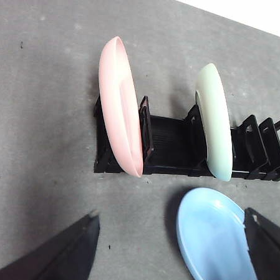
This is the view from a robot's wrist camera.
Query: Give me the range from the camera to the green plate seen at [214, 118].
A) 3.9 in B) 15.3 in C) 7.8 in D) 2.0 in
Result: B) 15.3 in
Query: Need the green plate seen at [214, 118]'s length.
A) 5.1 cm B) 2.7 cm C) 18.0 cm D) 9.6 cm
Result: C) 18.0 cm
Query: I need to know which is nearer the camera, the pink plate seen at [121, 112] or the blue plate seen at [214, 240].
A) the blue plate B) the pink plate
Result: B) the pink plate
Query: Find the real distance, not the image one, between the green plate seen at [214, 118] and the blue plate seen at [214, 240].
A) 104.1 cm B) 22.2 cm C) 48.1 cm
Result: B) 22.2 cm
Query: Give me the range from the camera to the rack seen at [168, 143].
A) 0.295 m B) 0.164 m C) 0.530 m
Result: C) 0.530 m
